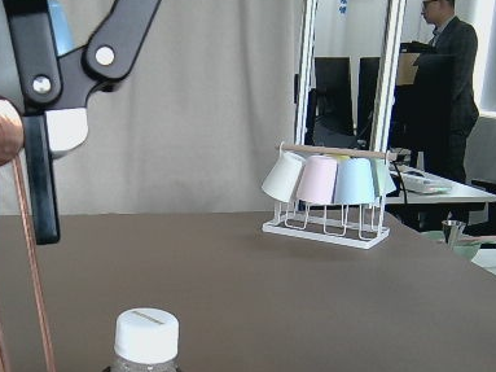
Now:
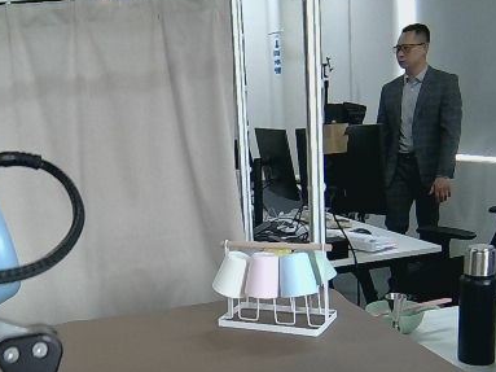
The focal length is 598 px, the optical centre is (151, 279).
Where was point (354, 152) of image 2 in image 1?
[421, 84]
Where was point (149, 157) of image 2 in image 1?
[205, 62]
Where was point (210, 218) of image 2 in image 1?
[260, 136]
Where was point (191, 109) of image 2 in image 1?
[255, 15]
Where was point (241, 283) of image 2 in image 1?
[293, 187]
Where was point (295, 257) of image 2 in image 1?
[355, 163]
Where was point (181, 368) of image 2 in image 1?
[222, 261]
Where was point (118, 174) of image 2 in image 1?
[170, 77]
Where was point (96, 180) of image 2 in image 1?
[147, 81]
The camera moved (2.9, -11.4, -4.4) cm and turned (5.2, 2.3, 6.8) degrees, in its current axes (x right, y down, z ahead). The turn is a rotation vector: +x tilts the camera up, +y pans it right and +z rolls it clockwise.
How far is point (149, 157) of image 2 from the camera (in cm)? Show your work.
Same point in image 1: (205, 62)
Lens distortion: small
With the camera's turn undone = (205, 62) rotated by (-5.2, -2.3, -6.8) degrees = (158, 119)
Disparity in y = 119 - 157 = -38 px
Pixels from centre = 119 - 279 = -160 px
Depth = (focal length · move down - pixels from centre · move ahead) / disparity = (598 · (-11.4) - (-160) · (-4.4)) / (-38) = (-6817.2 - 704) / (-38) = -7521.2 / (-38) = 197.9 cm
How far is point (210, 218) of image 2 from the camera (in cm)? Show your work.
Same point in image 1: (260, 136)
Lens distortion: small
With the camera's turn undone = (260, 136) rotated by (-5.2, -2.3, -6.8) degrees = (220, 183)
Disparity in y = 183 - 218 = -35 px
Pixels from centre = 183 - 279 = -96 px
Depth = (focal length · move down - pixels from centre · move ahead) / disparity = (598 · (-11.4) - (-96) · (-4.4)) / (-35) = (-6817.2 - 422.4) / (-35) = -7239.6 / (-35) = 206.8 cm
